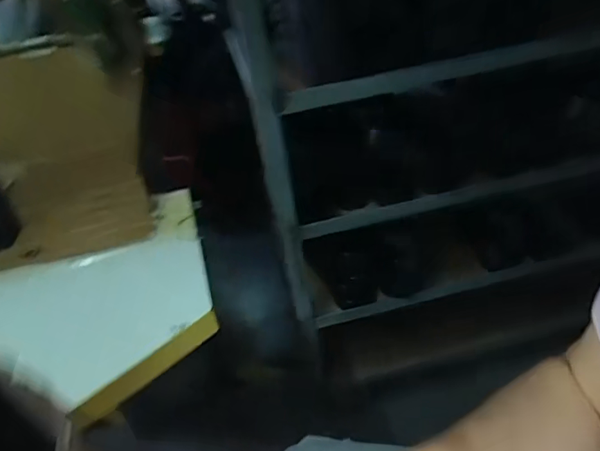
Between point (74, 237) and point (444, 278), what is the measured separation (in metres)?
0.665

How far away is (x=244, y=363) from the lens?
1298 millimetres

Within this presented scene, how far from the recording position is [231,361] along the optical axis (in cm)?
129.3

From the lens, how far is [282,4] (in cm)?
72.7

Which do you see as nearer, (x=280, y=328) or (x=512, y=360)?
(x=512, y=360)

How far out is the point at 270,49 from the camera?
2.667 feet

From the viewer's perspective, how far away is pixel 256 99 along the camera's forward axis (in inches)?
26.76

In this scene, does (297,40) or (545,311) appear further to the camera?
(545,311)

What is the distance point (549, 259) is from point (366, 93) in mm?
565

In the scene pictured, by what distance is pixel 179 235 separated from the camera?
0.668 meters

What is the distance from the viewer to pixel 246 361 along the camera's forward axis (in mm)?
1301

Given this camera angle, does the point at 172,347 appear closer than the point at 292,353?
Yes

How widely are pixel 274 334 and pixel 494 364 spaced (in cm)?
54.2

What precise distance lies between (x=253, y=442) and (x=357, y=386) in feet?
1.125

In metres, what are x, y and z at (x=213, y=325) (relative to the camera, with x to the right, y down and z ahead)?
(-0.099, 0.114, 0.573)

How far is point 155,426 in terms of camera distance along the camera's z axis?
121.0 centimetres

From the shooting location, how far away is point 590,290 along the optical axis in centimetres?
109.4

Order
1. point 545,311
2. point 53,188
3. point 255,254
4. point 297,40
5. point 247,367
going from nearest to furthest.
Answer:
point 53,188, point 297,40, point 545,311, point 247,367, point 255,254

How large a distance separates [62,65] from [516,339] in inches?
41.56

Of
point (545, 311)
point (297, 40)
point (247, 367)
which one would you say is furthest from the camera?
point (247, 367)

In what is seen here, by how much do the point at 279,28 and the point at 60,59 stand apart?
1.046ft

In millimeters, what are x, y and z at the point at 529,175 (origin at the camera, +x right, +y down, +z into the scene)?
(401, -87, 881)

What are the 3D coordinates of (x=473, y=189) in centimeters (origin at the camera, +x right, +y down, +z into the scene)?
(29.6, -6.1, 86.0)
